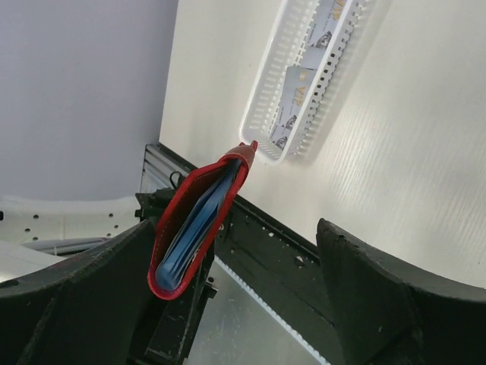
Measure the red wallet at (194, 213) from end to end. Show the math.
Real size ~ 8.6 cm
Edge pixels: (154, 293), (226, 152)
Size in the image = sqrt((226 - 154)**2 + (293 - 152)**2) = 158 px
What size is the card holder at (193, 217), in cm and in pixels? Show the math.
Real size ~ 8.5 cm
Edge pixels: (154, 294), (226, 154)
Size in the image = sqrt((226 - 154)**2 + (294 - 154)**2) = 157 px
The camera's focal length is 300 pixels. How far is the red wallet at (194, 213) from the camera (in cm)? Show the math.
Distance = focal length * real size / size in the image = 300 * 8.6 / 158 = 16.3 cm
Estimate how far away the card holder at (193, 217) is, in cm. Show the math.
Distance = focal length * real size / size in the image = 300 * 8.5 / 157 = 16.2 cm
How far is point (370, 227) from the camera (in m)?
0.358
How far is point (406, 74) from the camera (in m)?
0.318
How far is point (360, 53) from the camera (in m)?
0.356
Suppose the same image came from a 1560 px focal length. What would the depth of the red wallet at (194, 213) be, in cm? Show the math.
Distance = focal length * real size / size in the image = 1560 * 8.6 / 158 = 84.9 cm
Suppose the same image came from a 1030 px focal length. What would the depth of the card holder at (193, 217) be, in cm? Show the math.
Distance = focal length * real size / size in the image = 1030 * 8.5 / 157 = 55.8 cm
